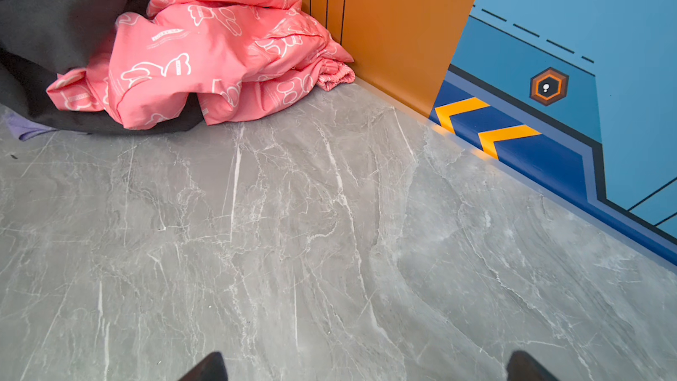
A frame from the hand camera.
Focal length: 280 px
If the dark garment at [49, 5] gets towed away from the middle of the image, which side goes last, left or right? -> Right.
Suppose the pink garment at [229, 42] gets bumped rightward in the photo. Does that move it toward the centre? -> Yes.
